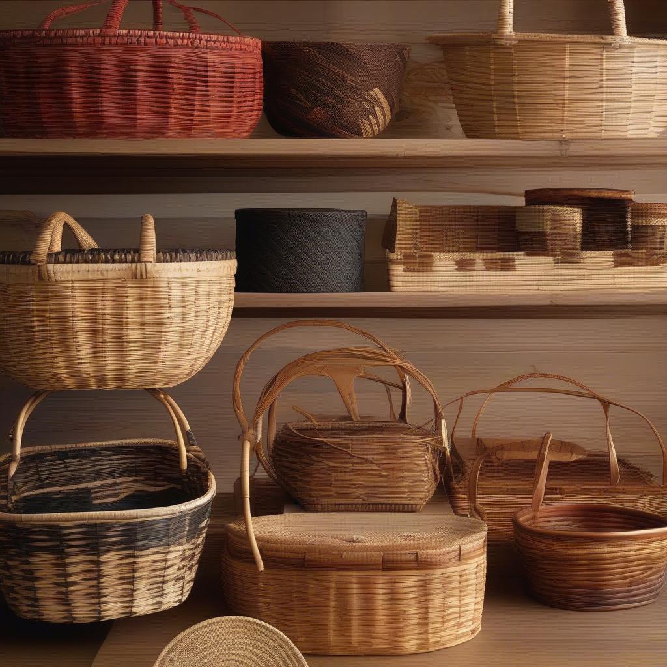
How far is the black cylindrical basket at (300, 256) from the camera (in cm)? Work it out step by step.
Edges: (234, 248), (364, 248)
True span ≈ 19.9 cm
Span in pixels = 364 - 234 = 130 px
Focal length ≈ 1670 px
Distance from the camera = focal length · true span / span in pixels = 1670 · 19.9 / 130 = 255.6 cm
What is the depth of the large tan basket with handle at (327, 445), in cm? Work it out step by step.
Edges: (234, 411), (443, 411)
True span ≈ 31.7 cm
Span in pixels = 443 - 234 = 209 px
Distance from the camera = focal length · true span / span in pixels = 1670 · 31.7 / 209 = 253.3 cm
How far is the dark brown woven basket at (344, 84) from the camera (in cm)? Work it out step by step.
Edges: (263, 90), (400, 90)
True span ≈ 21.1 cm
Span in pixels = 400 - 263 = 137 px
Distance from the camera = focal length · true span / span in pixels = 1670 · 21.1 / 137 = 257.2 cm
